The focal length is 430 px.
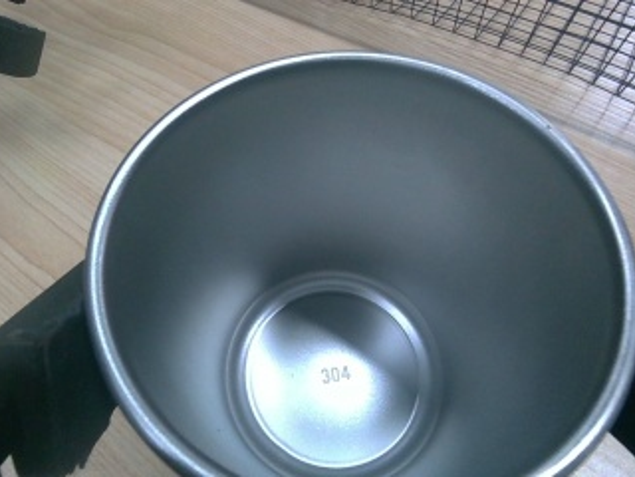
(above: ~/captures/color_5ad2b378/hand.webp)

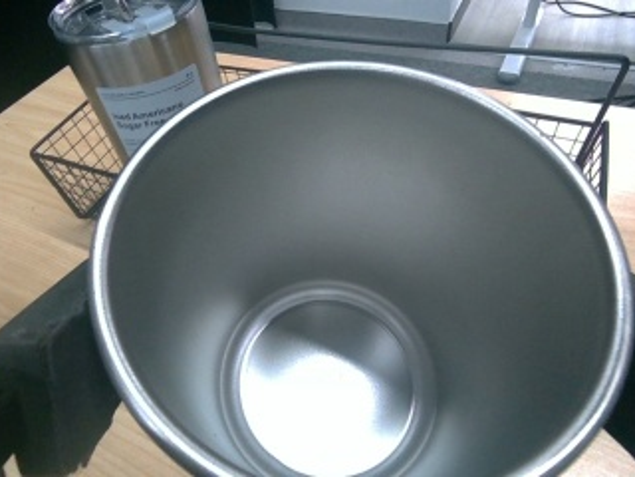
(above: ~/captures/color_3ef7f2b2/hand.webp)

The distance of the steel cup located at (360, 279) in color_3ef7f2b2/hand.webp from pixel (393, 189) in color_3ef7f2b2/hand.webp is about 2.9 cm.
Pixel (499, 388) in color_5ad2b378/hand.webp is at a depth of 8.4 cm.
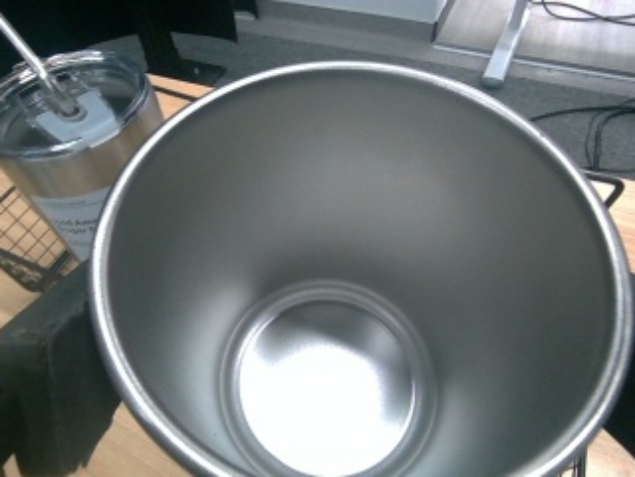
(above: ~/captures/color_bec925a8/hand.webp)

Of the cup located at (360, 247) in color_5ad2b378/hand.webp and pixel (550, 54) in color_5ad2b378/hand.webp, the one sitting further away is pixel (550, 54) in color_5ad2b378/hand.webp.
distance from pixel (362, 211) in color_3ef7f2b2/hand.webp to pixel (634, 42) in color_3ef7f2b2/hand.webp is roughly 192.5 cm
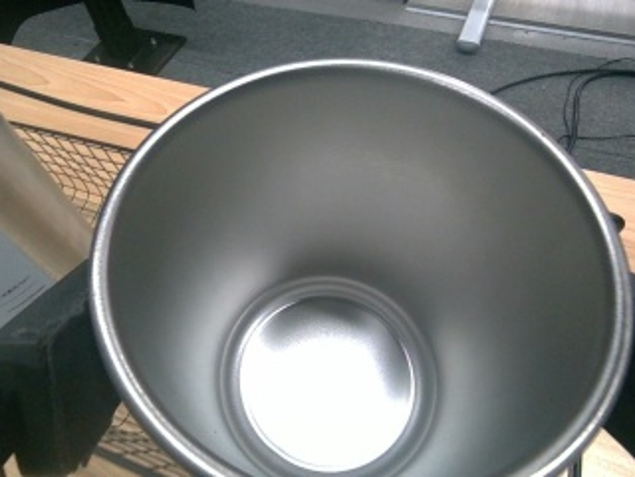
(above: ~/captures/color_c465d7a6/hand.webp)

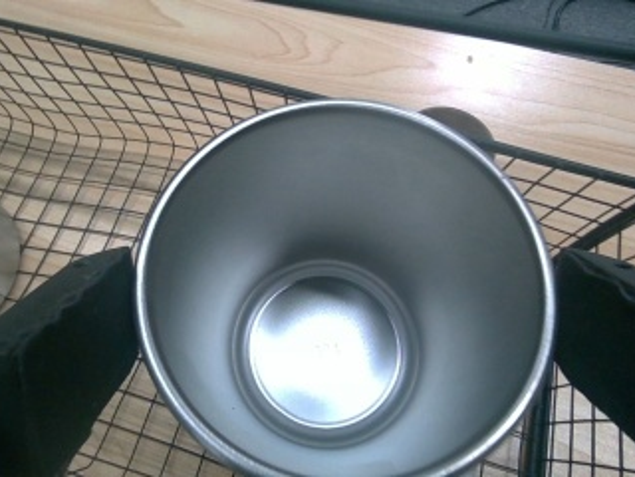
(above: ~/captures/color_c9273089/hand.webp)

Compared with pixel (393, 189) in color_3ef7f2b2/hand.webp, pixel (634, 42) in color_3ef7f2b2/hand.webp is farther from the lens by 143.7 cm.
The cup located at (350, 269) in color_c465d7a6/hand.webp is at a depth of 11.4 cm.
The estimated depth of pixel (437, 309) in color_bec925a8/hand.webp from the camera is 10.2 cm.
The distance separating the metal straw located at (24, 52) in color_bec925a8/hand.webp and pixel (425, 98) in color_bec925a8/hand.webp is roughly 21.0 cm.
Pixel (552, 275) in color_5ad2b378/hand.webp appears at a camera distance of 7.9 cm.
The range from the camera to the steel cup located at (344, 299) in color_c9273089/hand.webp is 12.7 cm.
